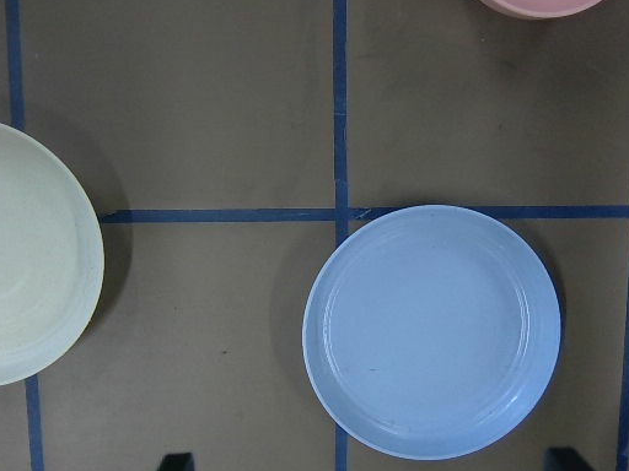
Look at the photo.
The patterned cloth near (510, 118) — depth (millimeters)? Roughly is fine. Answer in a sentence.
This image doesn't seem to have a patterned cloth in it.
Camera distance of the surface at (532, 102) (millimeters)? Roughly is fine. Tell me briefly.
Roughly 445 mm from the viewpoint.
Distance between the surface at (124, 433) and the surface at (186, 261) please
In millimeters, please. Roughly is fine. Tell me briefly.
I'd say 151 mm.
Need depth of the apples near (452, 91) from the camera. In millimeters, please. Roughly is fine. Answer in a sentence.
I'd need a view that shows the apples, and this one doesn't.
Where in the image can you see the light blue plate?
(431, 333)
